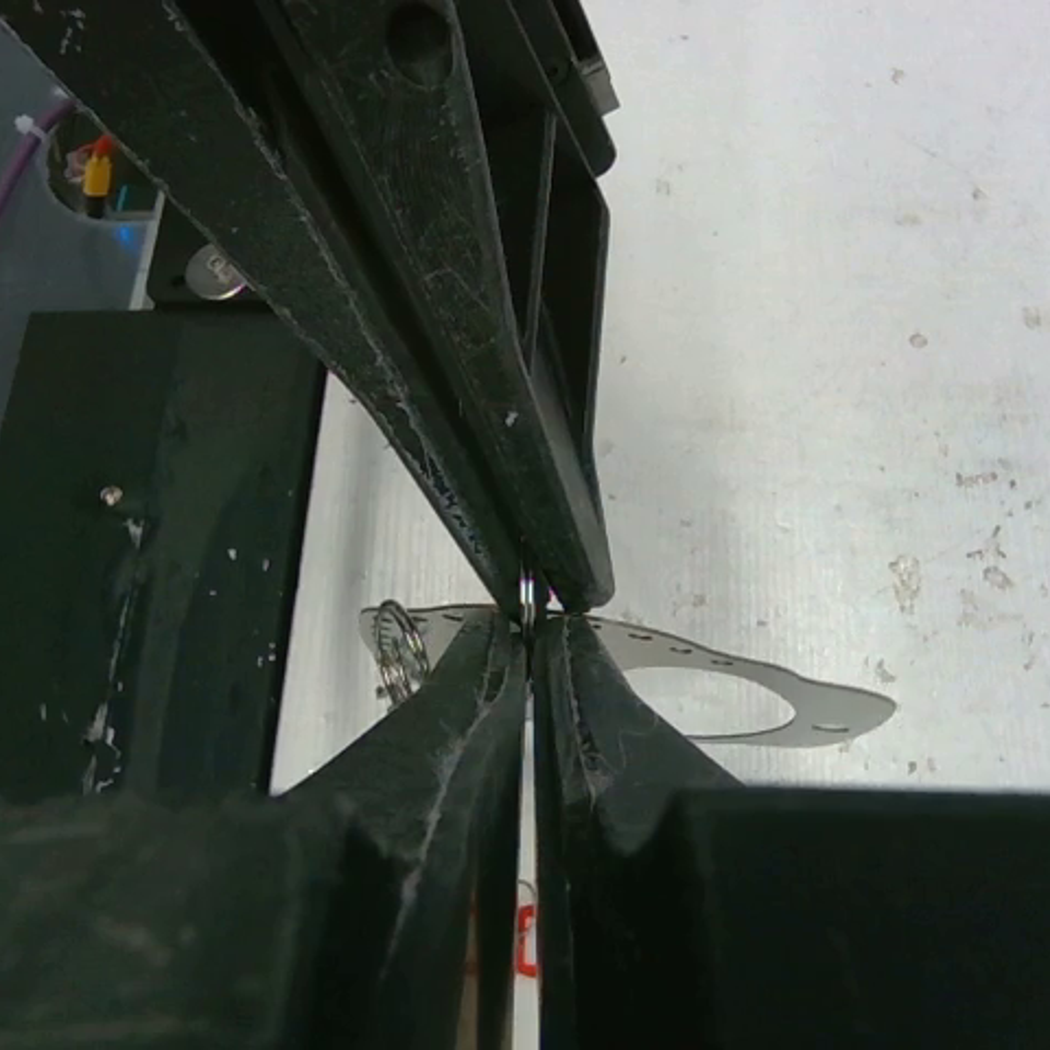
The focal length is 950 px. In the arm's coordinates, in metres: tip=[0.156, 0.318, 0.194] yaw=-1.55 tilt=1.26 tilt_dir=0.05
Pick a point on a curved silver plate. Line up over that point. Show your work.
Curved silver plate: at (841, 712)
Going straight down, the gripper lands at: (587, 785)
Offset right in the image ≈ 0.089 m
Offset up in the image ≈ 0.024 m
Image right, in the arm's axes = (cos(yaw), sin(yaw)) = (cos(-1.55), sin(-1.55)) = (0.021, -1.000)
Image up, in the arm's axes = (-sin(yaw), cos(yaw)) = (1.000, 0.021)
Move = offset right × image right + offset up × image up = 0.089 × (0.021, -1.000) + 0.024 × (1.000, 0.021) = (0.026, -0.088) m
Goal = tip + move = (0.156, 0.318) + (0.026, -0.088) = (0.182, 0.230) m
Distance to move = √(0.026² + (-0.088)²) = 0.092 m
Lined up already (within 0.02 m)? 0.092 ≥ 0.02, so no
